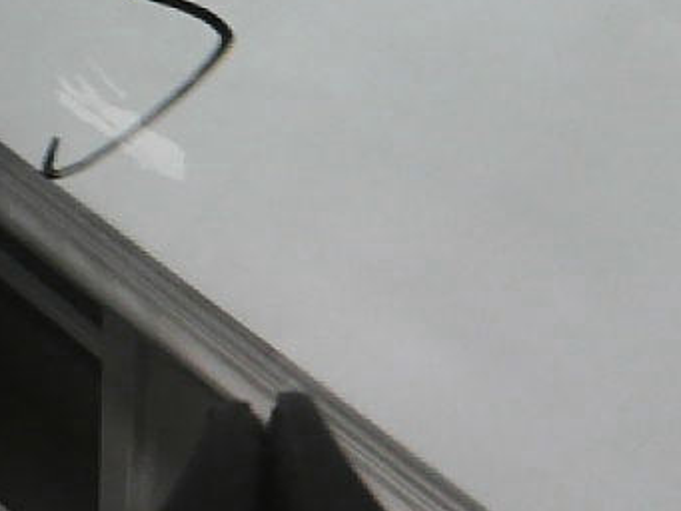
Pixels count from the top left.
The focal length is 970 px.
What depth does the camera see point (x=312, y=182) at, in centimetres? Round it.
27cm from the camera.
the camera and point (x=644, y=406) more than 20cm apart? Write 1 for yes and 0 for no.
1
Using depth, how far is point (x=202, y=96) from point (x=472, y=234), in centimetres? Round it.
Around 9cm.
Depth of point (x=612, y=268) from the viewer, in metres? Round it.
Roughly 0.24m from the viewpoint.
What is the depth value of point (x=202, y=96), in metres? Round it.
Looks like 0.28m.
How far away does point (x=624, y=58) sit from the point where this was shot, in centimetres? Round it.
Point (x=624, y=58) sits about 24cm away.
